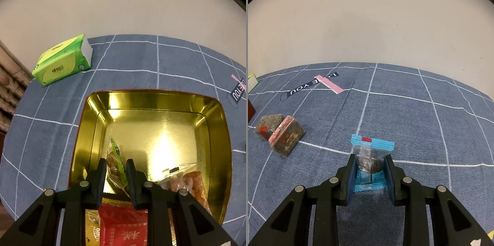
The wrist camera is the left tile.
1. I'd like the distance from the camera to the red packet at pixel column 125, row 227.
Roughly 7.7 cm from the viewpoint.
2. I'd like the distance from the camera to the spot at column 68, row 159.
Roughly 15.8 cm from the viewpoint.
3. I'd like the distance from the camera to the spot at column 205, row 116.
Roughly 15.0 cm from the viewpoint.
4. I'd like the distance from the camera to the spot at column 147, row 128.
Roughly 16.1 cm from the viewpoint.
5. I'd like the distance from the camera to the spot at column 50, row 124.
Roughly 19.1 cm from the viewpoint.
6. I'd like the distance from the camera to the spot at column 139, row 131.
Roughly 16.1 cm from the viewpoint.
